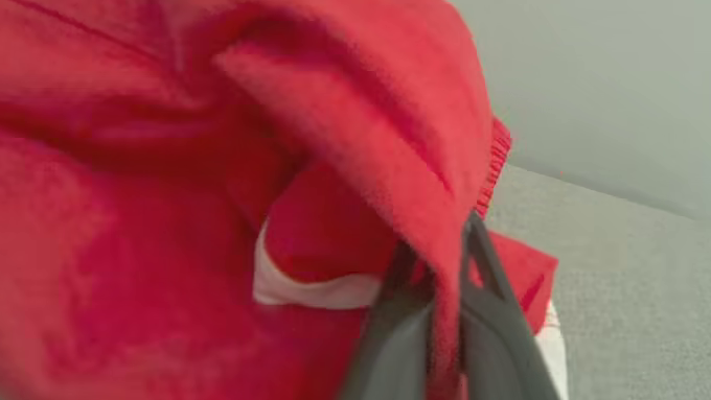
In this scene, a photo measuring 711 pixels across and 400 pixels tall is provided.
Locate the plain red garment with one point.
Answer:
(123,220)

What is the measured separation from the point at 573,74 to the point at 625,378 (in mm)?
415

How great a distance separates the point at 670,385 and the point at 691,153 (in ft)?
1.927

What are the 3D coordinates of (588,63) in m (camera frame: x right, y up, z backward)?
(0.252, 0.148, -0.524)

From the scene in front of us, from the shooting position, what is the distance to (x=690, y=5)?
18.34 inches

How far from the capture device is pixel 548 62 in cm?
52.2

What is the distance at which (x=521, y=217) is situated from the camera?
0.819ft

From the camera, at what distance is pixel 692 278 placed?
0.974 feet

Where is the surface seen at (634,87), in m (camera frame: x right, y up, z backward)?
(0.325, 0.131, -0.557)

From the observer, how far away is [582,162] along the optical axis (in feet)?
2.214

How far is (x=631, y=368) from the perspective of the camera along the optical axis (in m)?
0.214

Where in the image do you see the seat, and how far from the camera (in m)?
(697, 346), 0.252 m

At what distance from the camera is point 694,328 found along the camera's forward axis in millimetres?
260

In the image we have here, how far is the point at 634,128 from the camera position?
622mm
